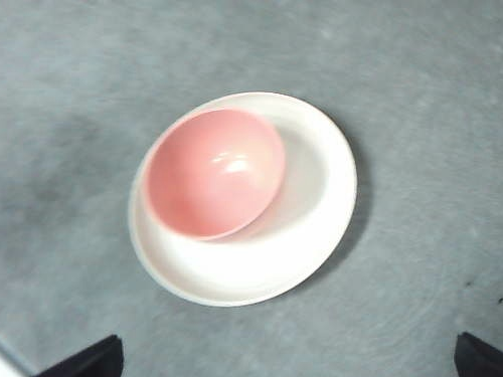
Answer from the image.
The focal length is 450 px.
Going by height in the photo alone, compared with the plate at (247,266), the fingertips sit lower.
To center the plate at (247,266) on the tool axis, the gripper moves 3 centimetres left and 9 centimetres down.
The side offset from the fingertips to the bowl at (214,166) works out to 7 centimetres left.
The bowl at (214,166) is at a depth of 41 centimetres.
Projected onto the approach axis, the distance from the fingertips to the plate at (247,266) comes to 24 centimetres.
